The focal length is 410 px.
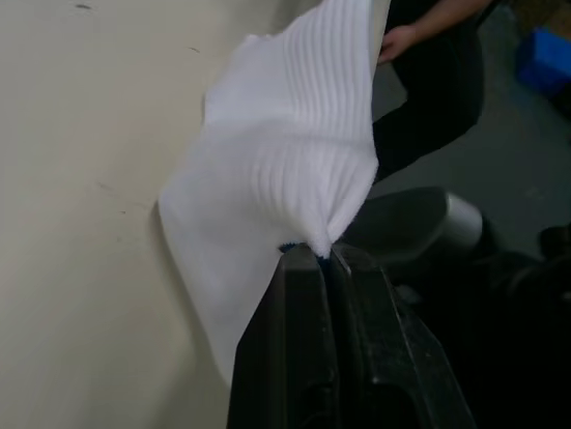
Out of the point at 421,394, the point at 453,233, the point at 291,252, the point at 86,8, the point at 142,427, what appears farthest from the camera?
the point at 453,233

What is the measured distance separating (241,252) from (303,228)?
0.036 metres

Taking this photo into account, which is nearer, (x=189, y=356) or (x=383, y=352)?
(x=383, y=352)

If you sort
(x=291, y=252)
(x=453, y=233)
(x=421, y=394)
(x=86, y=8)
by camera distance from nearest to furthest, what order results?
1. (x=421, y=394)
2. (x=291, y=252)
3. (x=86, y=8)
4. (x=453, y=233)

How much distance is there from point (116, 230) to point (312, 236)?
100mm

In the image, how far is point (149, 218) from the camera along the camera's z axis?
0.166 m

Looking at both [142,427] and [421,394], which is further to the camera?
[142,427]

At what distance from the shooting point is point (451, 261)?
0.377m

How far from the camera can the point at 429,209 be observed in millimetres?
391

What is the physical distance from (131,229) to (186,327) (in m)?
0.045

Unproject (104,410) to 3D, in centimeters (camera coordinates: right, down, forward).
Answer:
(-5.7, 6.2, 12.7)

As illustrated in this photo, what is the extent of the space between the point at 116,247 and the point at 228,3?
0.192 meters

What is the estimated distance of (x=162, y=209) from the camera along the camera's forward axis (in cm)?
15.7

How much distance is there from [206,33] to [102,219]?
140 mm

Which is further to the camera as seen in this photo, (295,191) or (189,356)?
(189,356)

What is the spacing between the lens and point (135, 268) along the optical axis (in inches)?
6.03

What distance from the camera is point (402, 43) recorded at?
2.804 feet

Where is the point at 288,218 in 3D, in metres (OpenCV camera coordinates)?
(0.001, 0.001, 0.098)

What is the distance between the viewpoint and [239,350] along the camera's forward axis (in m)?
0.065

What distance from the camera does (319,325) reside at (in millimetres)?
64

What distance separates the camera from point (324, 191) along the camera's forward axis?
0.103m

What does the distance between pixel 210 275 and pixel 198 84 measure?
0.398 feet

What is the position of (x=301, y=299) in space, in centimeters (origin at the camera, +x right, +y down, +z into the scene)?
(0.3, 1.4, 6.8)
